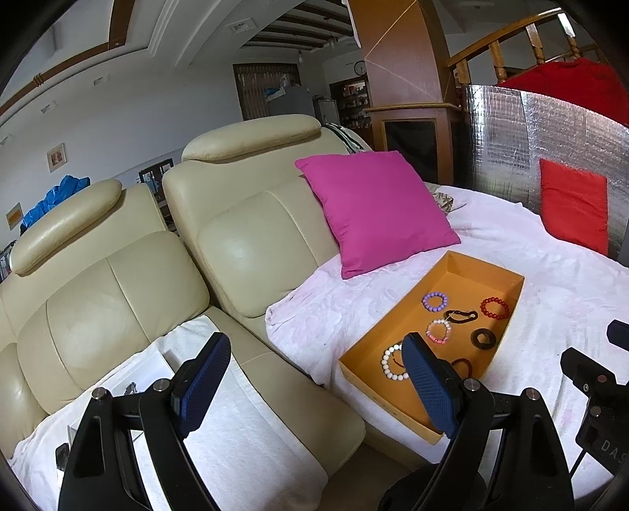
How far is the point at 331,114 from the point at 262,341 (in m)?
4.809

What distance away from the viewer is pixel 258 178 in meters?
0.685

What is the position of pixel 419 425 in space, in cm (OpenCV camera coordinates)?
(13.0, 19.1, 23.1)

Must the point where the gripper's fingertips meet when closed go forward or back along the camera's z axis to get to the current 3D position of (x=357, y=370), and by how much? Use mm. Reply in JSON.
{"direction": "forward", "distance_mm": 248}

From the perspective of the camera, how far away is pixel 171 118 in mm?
2709

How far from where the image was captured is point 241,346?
0.490 meters

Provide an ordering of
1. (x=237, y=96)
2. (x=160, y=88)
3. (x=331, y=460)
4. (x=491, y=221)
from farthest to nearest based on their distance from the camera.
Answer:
(x=237, y=96), (x=160, y=88), (x=491, y=221), (x=331, y=460)

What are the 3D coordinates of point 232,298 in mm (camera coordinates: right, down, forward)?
(-205, 72, 587)

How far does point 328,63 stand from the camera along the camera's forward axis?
386.6cm

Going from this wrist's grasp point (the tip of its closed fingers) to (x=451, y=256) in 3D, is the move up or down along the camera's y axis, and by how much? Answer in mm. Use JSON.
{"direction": "up", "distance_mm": 66}

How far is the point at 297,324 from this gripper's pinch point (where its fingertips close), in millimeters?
411

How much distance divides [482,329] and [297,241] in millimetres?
476

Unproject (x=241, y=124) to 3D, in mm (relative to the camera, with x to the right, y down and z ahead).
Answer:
(-231, -469, 653)

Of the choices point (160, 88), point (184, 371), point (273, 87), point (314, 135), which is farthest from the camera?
point (273, 87)

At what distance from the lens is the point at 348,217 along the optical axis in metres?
0.589

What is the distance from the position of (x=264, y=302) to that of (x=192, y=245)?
0.277 metres

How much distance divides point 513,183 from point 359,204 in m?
0.963

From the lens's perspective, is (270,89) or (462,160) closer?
(462,160)

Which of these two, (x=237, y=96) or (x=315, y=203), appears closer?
(x=315, y=203)

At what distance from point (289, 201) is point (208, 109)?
3.796 meters

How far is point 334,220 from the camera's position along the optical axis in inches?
24.01

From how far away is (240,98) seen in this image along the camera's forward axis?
332.4 centimetres

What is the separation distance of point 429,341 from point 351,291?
0.223 metres

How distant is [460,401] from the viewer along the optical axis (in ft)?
0.214

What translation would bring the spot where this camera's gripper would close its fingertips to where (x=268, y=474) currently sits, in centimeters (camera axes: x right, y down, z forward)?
(-6.4, 25.4, 11.7)

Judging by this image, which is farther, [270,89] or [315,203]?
[270,89]

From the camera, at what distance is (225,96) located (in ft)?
10.316
